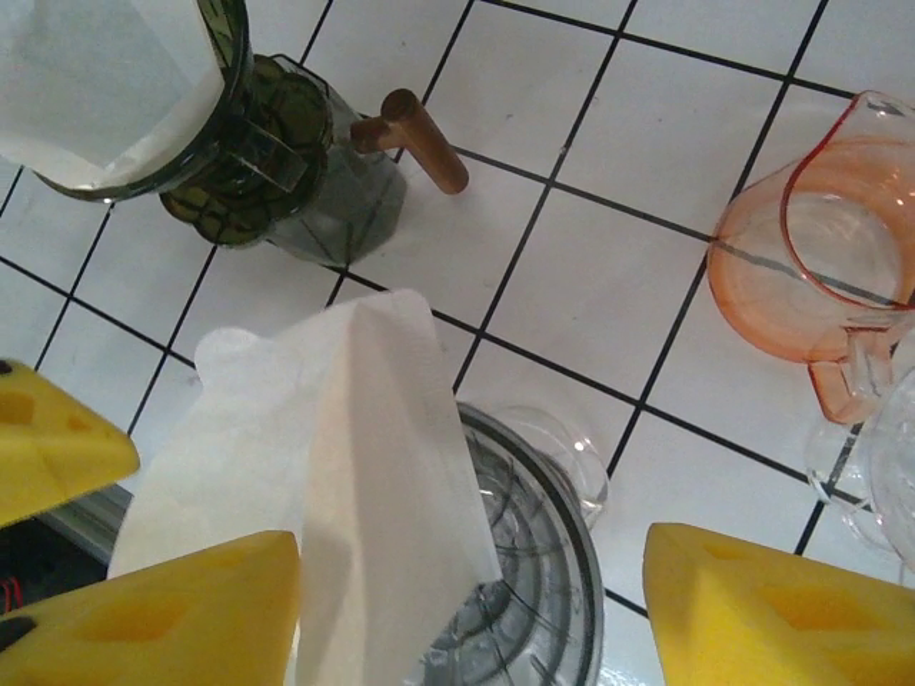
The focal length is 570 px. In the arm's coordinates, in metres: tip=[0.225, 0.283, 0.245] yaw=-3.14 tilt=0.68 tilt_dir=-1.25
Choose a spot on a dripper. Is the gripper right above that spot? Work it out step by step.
Dripper: pixel (572, 602)
Spot straight below the gripper: (525, 513)
Error right in the image ≈ 0.013 m
Error up in the image ≈ -0.020 m
Image right, in the arm's axes = (cos(yaw), sin(yaw)) = (cos(-3.14), sin(-3.14)) = (-1.000, -0.002)
Image up, in the arm's axes = (-sin(yaw), cos(yaw)) = (0.002, -1.000)
Move = error right · image right + error up · image up = 0.013 · (-1.000, -0.002) + (-0.020) · (0.002, -1.000) = (-0.013, 0.020) m
Goal = tip + move = (0.225, 0.283) + (-0.013, 0.020) = (0.212, 0.303) m
Distance to move = √((-0.013)² + 0.020²) = 0.024 m
Lined up (within 0.02 m)? 0.024 ≥ 0.02, so no
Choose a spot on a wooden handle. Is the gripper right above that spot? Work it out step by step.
Wooden handle: pixel (416, 140)
Spot straight below the gripper: (525, 513)
Error right in the image ≈ -0.060 m
Error up in the image ≈ 0.168 m
Image right, in the arm's axes = (cos(yaw), sin(yaw)) = (cos(-3.14), sin(-3.14)) = (-1.000, -0.002)
Image up, in the arm's axes = (-sin(yaw), cos(yaw)) = (0.002, -1.000)
Move = error right · image right + error up · image up = -0.060 · (-1.000, -0.002) + 0.168 · (0.002, -1.000) = (0.060, -0.168) m
Goal = tip + move = (0.225, 0.283) + (0.060, -0.168) = (0.285, 0.115) m
Distance to move = √(0.060² + (-0.168)²) = 0.178 m
Lined up (within 0.02 m)? 0.178 ≥ 0.02, so no
